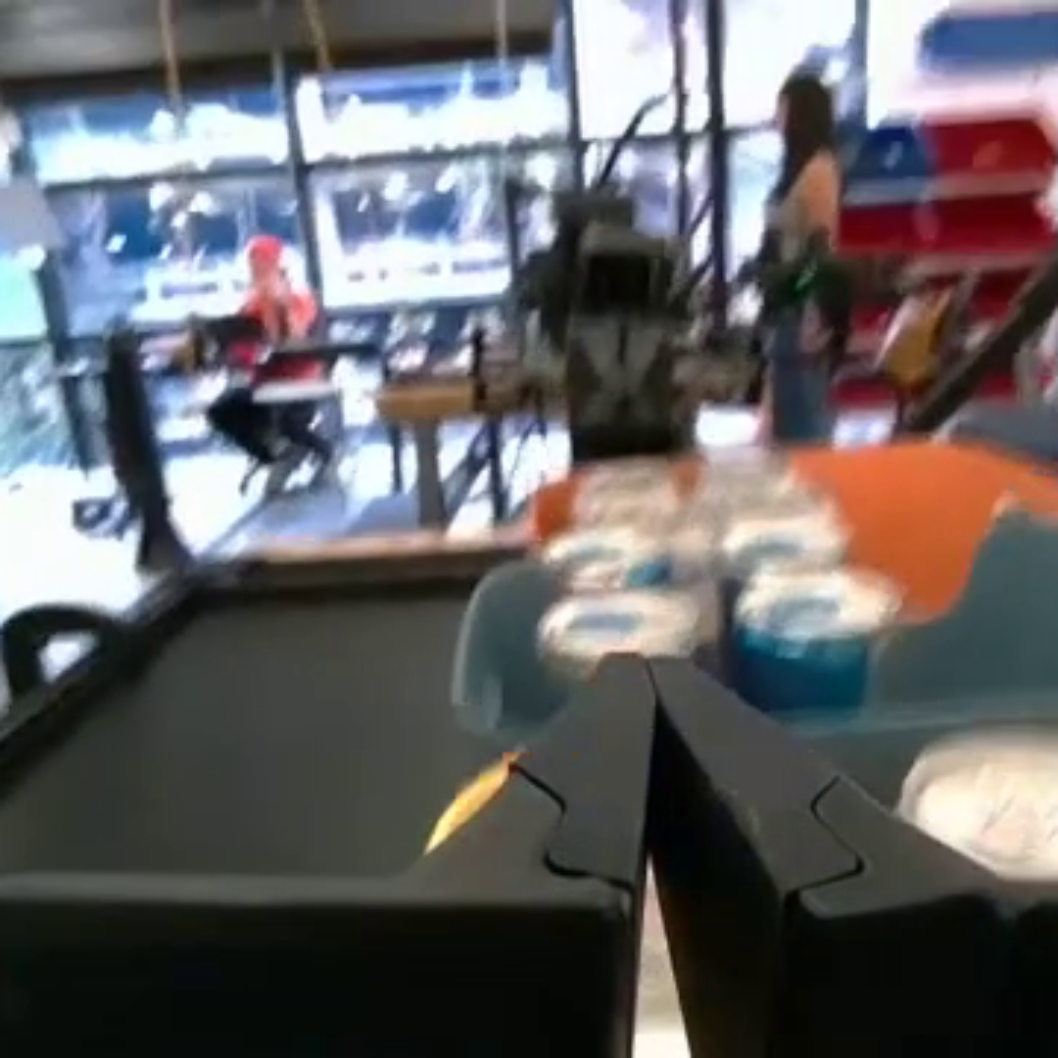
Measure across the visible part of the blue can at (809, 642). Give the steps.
Actual size: about 4.2 cm
Edge pixels: (730, 642), (877, 642)
Apparent size = 877 - 730 = 147 px
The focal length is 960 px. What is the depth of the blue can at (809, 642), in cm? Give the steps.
Depth = focal length * actual size / apparent size = 960 * 4.2 / 147 = 27.4 cm
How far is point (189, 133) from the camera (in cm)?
398.6
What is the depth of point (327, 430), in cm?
395.3
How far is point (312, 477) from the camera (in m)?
4.009
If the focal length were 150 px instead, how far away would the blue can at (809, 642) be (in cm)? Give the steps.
Depth = focal length * actual size / apparent size = 150 * 4.2 / 147 = 4.3 cm
